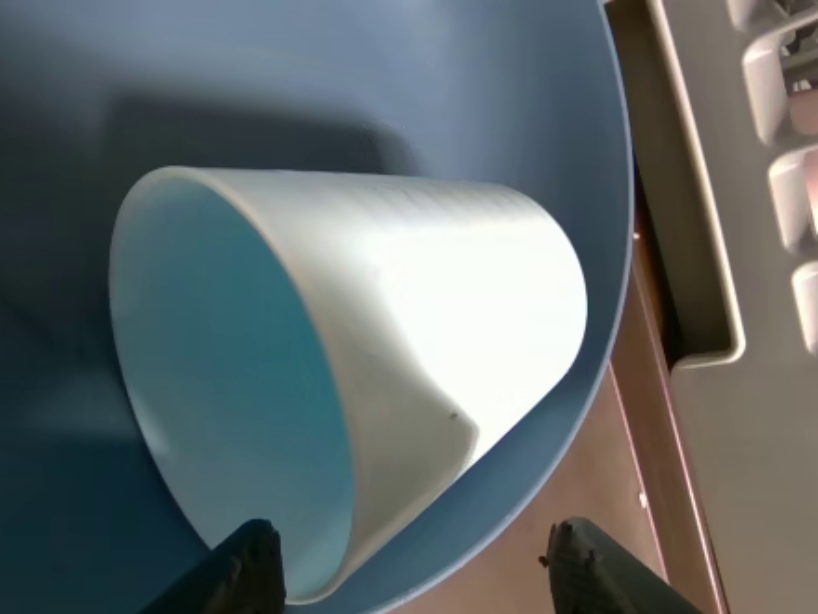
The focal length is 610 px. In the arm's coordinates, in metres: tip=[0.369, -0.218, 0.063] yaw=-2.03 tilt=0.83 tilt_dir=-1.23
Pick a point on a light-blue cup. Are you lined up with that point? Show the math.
Light-blue cup: pixel (369, 319)
Where the gripper would land if lowered straight down: (238, 491)
Gap right in the picture ≈ -0.011 m, ignoring height (the point only appears right of the landing spot because of the viewpoint)
Gap up in the picture ≈ 0.034 m
Picture right, in the arm's axes = (cos(yaw), sin(yaw)) = (cos(-2.03), sin(-2.03)) = (-0.443, -0.896)
Picture up, in the arm's axes = (-sin(yaw), cos(yaw)) = (0.896, -0.443)
Move = gap right · picture right + gap up · picture up = -0.011 · (-0.443, -0.896) + 0.034 · (0.896, -0.443) = (0.035, -0.005) m
Goal = tip + move = (0.369, -0.218) + (0.035, -0.005) = (0.404, -0.223) m
Length of the move = √(0.035² + (-0.005)²) = 0.035 m
Lined up (within 0.02 m)? 0.035 ≥ 0.02, so no
